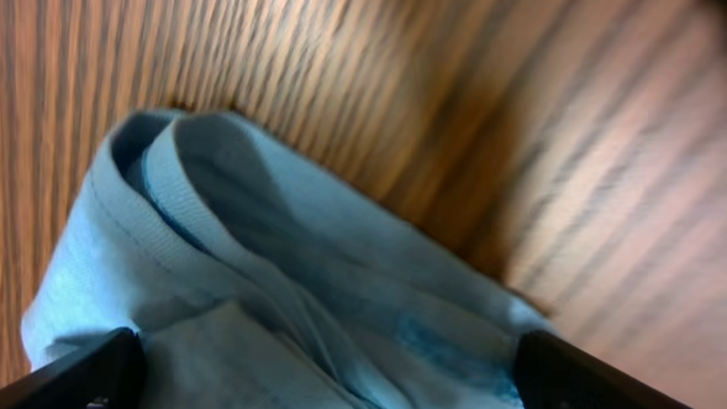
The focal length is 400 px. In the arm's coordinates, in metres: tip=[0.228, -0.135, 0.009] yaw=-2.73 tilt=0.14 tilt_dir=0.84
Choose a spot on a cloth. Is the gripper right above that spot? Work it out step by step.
Cloth: pixel (314, 320)
Spot straight below the gripper: (327, 350)
Offset right in the image ≈ -0.003 m
Offset up in the image ≈ 0.007 m
Image right, in the arm's axes = (cos(yaw), sin(yaw)) = (cos(-2.73), sin(-2.73)) = (-0.916, -0.400)
Image up, in the arm's axes = (-sin(yaw), cos(yaw)) = (0.400, -0.916)
Move = offset right · image right + offset up · image up = -0.003 · (-0.916, -0.400) + 0.007 · (0.400, -0.916) = (0.006, -0.005) m
New position = tip + move = (0.228, -0.135) + (0.006, -0.005) = (0.234, -0.140) m
Distance to move = √(0.006² + (-0.005)²) = 0.008 m
Lined up (within 0.02 m)? 0.008 < 0.02, so yes
